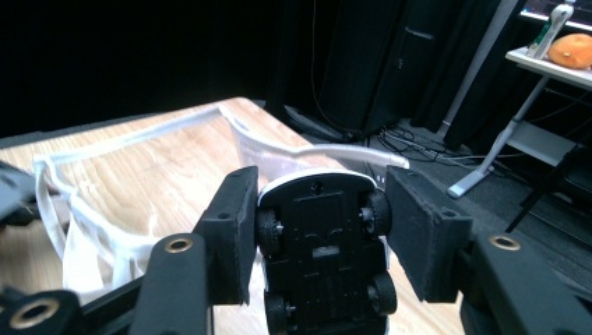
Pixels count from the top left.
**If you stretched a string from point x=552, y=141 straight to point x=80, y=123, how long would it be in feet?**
7.2 ft

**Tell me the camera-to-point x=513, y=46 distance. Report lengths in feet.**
5.3 ft

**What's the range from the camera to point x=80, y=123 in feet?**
4.1 ft

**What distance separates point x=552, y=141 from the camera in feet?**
4.9 ft

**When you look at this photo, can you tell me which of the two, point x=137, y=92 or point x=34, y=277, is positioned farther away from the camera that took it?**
Point x=137, y=92

